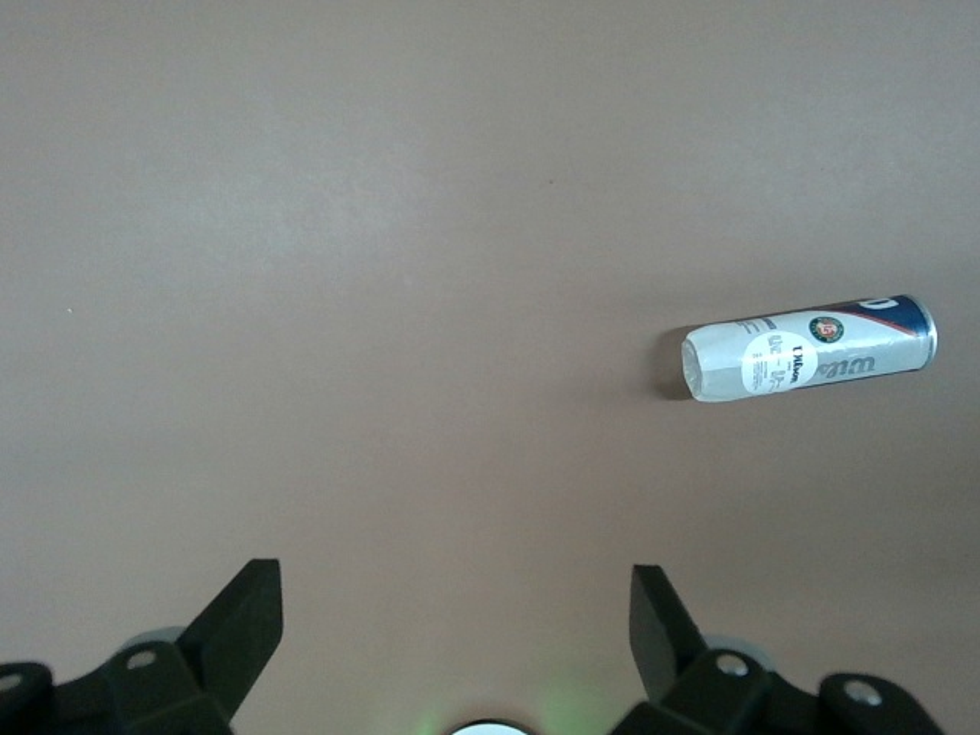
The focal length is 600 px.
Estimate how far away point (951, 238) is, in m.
0.585
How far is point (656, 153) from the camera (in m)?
0.571
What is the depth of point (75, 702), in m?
0.103
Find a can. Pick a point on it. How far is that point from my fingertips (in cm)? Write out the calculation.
Where the fingertips would meet: at (457, 598), depth ≈ 16.4 cm
Can: at (852, 340), depth ≈ 53.7 cm
Ahead = object depth - fingertip depth = 53.7 - 16.4 = 37.3 cm
Right of the fingertips ≈ 33.6 cm
Down from the fingertips ≈ -9.3 cm
Straight-line distance = √(ahead² + right² + down²) = √(37.3² + 33.6² + (-9.3)²) = 51.1 cm
